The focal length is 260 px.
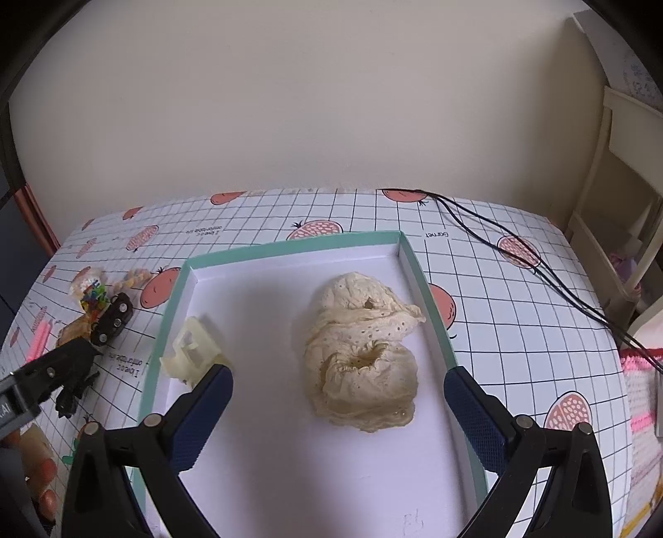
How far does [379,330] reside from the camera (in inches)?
6.02

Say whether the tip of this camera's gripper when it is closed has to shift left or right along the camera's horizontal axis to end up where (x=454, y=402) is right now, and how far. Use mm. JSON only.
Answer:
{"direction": "right", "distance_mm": 47}

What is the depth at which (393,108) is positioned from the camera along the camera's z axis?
303mm

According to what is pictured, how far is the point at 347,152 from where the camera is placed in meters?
0.370

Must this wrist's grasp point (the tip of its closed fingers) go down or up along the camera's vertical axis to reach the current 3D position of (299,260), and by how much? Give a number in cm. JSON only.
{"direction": "up", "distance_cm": 6.9}

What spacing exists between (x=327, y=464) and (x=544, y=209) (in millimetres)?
524

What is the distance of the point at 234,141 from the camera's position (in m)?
0.371

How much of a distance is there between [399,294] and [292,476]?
17.5cm

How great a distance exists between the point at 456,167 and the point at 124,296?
510 millimetres

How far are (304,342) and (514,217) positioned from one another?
34.9 cm

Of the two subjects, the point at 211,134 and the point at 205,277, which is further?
the point at 211,134

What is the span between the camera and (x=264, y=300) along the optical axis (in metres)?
0.234

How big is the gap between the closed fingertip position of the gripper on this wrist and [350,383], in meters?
0.026

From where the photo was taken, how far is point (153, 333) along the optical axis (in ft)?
0.718

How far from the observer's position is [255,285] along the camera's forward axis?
0.247m

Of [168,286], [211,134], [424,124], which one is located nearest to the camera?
[168,286]

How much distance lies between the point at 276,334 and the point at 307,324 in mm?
28

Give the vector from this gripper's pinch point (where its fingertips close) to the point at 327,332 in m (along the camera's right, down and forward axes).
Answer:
(-0.006, -0.012, 0.025)

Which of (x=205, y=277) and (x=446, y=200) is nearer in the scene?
(x=205, y=277)

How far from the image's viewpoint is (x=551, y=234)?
27.9 cm

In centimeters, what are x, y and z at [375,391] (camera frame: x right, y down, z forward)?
(2.3, 5.8, 14.0)

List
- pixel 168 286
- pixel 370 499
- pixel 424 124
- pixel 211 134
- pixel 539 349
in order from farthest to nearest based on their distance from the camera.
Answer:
pixel 211 134 > pixel 424 124 > pixel 168 286 > pixel 539 349 > pixel 370 499

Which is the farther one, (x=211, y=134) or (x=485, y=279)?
(x=211, y=134)

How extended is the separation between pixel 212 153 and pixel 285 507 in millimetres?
524

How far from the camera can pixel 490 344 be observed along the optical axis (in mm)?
188

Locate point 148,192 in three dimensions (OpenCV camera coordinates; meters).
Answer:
(-0.440, -0.234, 0.444)

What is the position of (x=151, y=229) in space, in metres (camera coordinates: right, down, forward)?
(-0.334, -0.114, 0.364)
